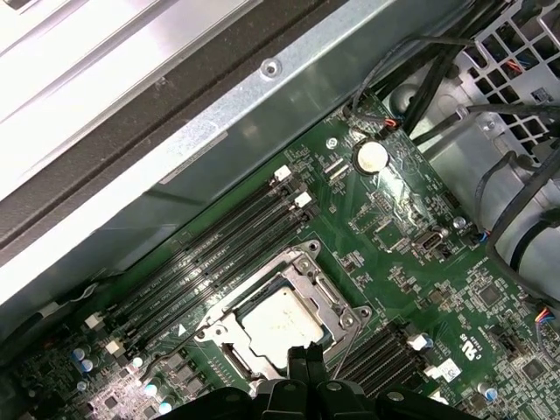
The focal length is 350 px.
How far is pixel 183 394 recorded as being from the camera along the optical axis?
227 millimetres

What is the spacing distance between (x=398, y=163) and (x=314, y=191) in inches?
2.34

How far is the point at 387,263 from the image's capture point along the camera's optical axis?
231 millimetres

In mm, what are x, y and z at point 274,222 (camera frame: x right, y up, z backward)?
(-3, -5, -226)

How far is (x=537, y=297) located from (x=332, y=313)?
0.135 m

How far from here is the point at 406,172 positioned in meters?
0.232

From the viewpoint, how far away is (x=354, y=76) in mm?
189

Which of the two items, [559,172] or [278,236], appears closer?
[559,172]

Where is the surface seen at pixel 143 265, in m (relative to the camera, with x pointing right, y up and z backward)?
(-0.089, -0.033, -0.227)

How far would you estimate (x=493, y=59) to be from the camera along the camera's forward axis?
21.3cm

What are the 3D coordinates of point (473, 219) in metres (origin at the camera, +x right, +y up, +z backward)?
(0.134, -0.003, -0.237)

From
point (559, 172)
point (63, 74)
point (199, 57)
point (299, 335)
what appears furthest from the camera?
point (63, 74)

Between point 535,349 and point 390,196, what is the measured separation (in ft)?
0.470

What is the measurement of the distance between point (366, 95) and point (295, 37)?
0.155 metres

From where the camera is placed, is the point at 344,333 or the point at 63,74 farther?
the point at 63,74

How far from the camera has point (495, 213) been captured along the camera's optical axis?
246mm

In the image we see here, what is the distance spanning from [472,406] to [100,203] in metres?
0.264

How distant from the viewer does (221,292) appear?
228 millimetres

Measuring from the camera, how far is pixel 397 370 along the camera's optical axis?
0.737 feet

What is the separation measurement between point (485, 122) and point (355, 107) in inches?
4.14

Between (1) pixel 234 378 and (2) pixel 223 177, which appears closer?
(2) pixel 223 177

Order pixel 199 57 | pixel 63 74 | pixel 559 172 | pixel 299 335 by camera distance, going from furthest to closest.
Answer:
1. pixel 63 74
2. pixel 299 335
3. pixel 559 172
4. pixel 199 57

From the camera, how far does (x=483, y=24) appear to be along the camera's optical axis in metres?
0.211
